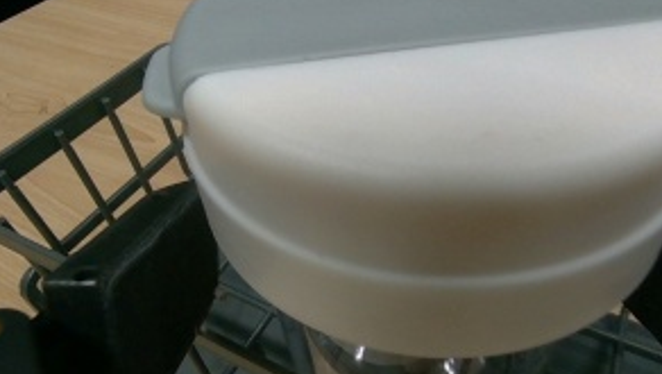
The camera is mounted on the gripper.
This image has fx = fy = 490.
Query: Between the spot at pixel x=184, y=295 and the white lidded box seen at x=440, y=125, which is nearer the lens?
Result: The white lidded box seen at x=440, y=125.
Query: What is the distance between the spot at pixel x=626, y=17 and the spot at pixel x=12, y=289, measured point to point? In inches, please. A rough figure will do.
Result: About 11 in.
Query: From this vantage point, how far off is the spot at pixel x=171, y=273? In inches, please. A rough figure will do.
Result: About 3 in.
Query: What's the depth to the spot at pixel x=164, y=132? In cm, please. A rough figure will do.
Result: About 32 cm.
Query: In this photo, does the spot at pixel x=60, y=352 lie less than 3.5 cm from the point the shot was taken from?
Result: Nope.
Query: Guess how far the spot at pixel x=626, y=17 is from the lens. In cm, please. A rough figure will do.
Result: About 7 cm.
